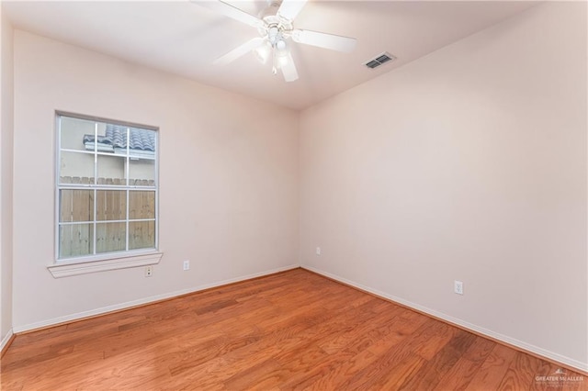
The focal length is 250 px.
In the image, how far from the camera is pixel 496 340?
2096 mm

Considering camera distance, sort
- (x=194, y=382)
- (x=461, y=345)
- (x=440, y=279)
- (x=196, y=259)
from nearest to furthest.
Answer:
(x=194, y=382) → (x=461, y=345) → (x=440, y=279) → (x=196, y=259)

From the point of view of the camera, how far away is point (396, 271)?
2.86 m

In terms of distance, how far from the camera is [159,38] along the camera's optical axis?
2.29 meters

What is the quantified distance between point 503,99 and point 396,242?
65.8 inches

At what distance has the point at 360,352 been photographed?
1.94 m

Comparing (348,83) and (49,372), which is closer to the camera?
(49,372)

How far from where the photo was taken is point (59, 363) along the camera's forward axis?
5.92ft

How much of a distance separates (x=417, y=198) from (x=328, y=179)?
136cm

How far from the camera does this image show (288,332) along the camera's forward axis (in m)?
2.22

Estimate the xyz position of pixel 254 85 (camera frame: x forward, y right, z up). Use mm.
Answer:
(3256, -514, 1446)

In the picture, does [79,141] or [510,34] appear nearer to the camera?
[510,34]

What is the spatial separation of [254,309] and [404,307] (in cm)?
165

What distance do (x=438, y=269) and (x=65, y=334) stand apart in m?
3.52

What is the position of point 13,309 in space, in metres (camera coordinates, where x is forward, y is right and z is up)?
(2.15, -2.44, -0.99)

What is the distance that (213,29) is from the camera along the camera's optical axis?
218 centimetres

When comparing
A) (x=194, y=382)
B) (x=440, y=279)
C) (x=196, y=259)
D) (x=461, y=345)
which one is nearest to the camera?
(x=194, y=382)

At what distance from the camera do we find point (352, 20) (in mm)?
2076

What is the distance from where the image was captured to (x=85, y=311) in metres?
2.46

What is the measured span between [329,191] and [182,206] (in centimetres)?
204

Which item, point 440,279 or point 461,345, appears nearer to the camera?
point 461,345

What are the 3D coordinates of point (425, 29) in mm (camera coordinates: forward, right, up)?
(2197, 1172, 1474)

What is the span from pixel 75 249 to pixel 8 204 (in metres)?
0.67
